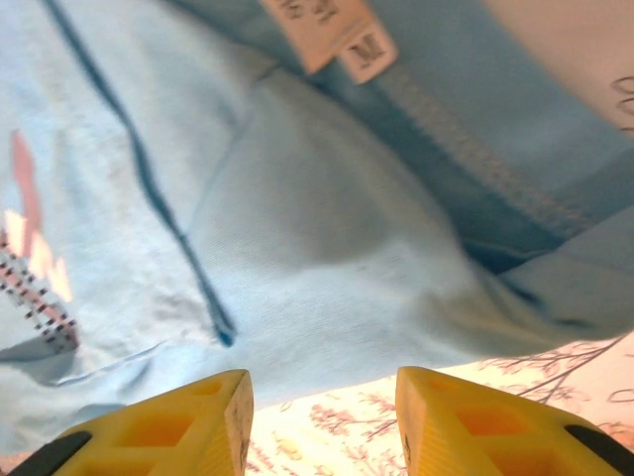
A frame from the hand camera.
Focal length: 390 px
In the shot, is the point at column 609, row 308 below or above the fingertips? above
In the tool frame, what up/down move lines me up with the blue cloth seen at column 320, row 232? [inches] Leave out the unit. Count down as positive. -1.0
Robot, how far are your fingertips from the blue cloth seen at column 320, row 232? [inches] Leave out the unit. 1.6
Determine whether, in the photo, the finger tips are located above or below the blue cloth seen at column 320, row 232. below
